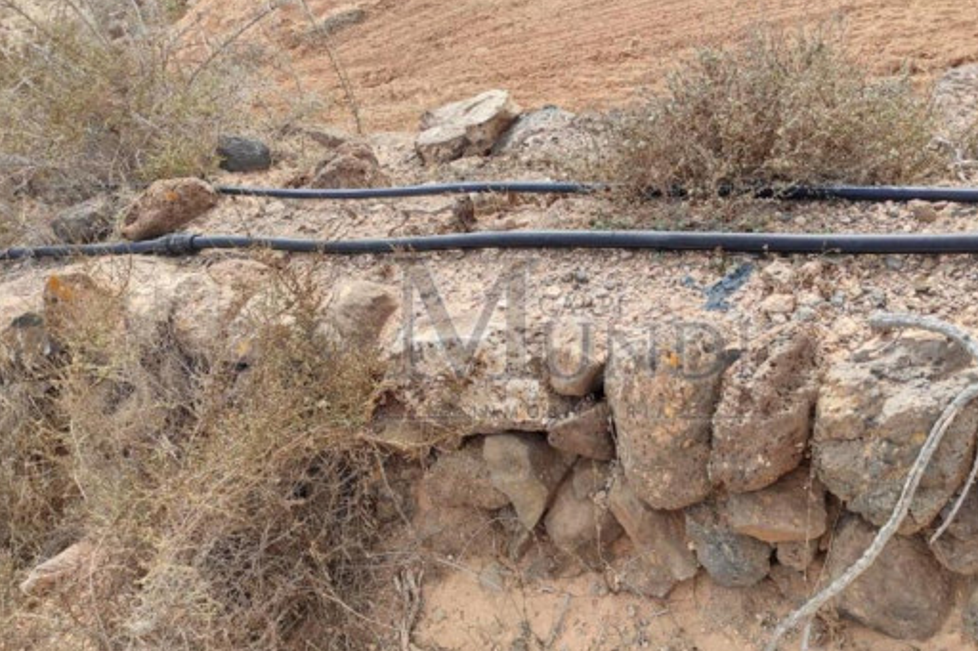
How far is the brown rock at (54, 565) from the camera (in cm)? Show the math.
Endpoints: (21, 592), (95, 547)
Actual size ≈ 29.0 cm
Apparent size = sqrt((95 - 21)^2 + (592 - 547)^2) = 87 px
Focal length ≈ 870 px
Depth = focal length * actual size / apparent size = 870 * 29.0 / 87 = 290.0 cm
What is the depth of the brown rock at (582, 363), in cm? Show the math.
Endpoints: (580, 322), (580, 397)
Actual size ≈ 22.5 cm
Apparent size = 397 - 322 = 75 px
Depth = focal length * actual size / apparent size = 870 * 22.5 / 75 = 261.0 cm
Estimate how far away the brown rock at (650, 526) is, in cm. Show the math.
Endpoints: (614, 466), (663, 597)
Actual size ≈ 41.6 cm
Apparent size = sqrt((663 - 614)^2 + (597 - 466)^2) = 140 px
Depth = focal length * actual size / apparent size = 870 * 41.6 / 140 = 258.5 cm
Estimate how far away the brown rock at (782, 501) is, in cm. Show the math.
Endpoints: (721, 511), (827, 511)
Actual size ≈ 28.7 cm
Apparent size = 827 - 721 = 106 px
Depth = focal length * actual size / apparent size = 870 * 28.7 / 106 = 235.6 cm
